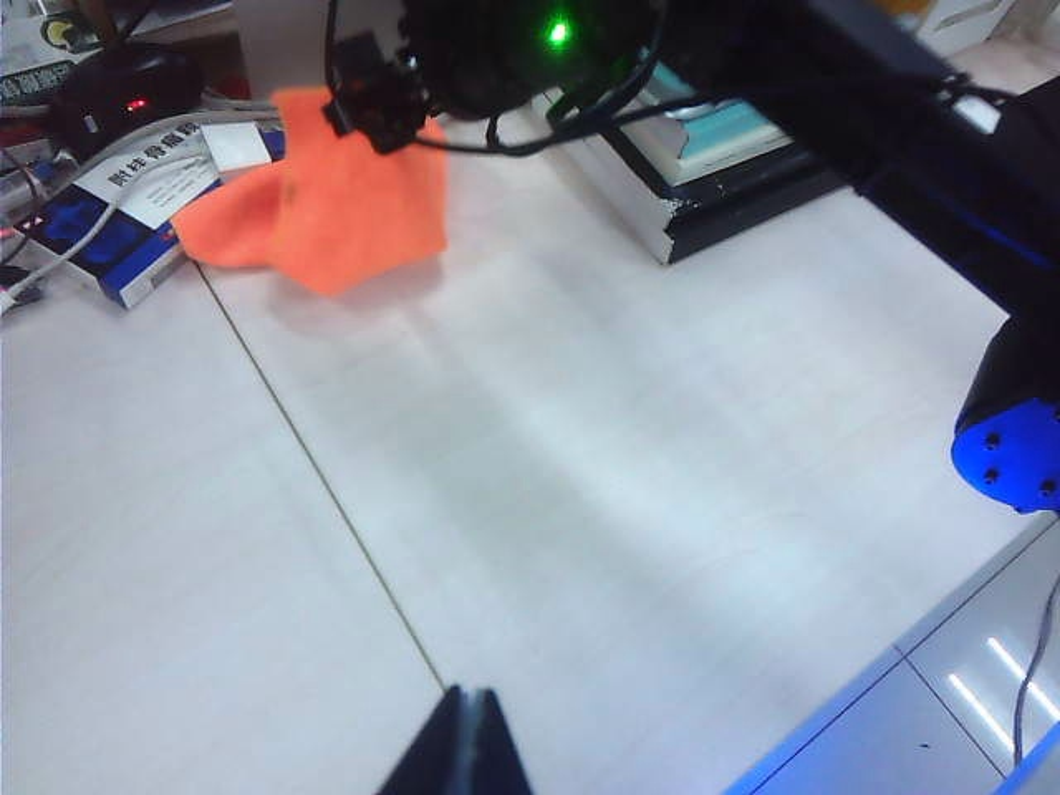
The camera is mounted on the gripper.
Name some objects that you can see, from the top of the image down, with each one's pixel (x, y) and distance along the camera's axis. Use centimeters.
- book: [38, 52]; 54.6 cm
- black computer mouse: [123, 88]; 54.6 cm
- book: [28, 141]; 55.0 cm
- book: [138, 247]; 52.9 cm

